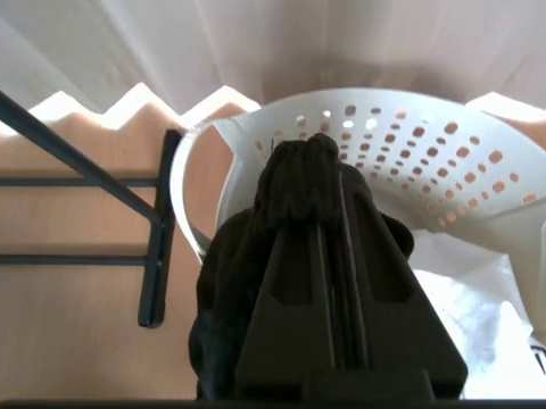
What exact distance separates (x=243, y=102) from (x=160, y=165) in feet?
0.75

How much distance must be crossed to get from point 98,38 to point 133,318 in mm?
526

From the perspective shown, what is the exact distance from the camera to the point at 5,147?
87.2cm

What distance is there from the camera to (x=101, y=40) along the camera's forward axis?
70.2cm

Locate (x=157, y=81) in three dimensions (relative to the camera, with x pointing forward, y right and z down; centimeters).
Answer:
(70.7, -21.4, -23.1)

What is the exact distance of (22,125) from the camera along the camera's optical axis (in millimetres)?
398

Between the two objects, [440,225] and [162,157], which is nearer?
[440,225]

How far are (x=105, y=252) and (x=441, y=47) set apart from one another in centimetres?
74.2

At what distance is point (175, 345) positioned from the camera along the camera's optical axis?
2.313ft

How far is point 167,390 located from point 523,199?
0.66m

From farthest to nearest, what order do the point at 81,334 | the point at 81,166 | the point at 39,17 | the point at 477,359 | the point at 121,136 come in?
1. the point at 121,136
2. the point at 81,334
3. the point at 39,17
4. the point at 81,166
5. the point at 477,359

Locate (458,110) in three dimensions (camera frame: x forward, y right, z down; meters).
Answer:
(0.465, 0.242, -0.122)

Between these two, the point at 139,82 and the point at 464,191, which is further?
the point at 139,82

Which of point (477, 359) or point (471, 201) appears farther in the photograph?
point (471, 201)

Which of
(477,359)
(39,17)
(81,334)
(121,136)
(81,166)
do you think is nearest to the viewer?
(477,359)

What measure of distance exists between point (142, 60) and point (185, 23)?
0.323 ft

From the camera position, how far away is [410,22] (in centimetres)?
55.6

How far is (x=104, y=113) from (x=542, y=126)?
974 mm

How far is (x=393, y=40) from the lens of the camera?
593 mm

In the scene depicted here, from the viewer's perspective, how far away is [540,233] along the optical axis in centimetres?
43.1

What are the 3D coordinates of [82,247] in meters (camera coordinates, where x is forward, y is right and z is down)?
(0.782, -0.387, 0.087)

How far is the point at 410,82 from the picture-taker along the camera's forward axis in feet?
2.31

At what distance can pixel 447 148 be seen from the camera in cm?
52.8
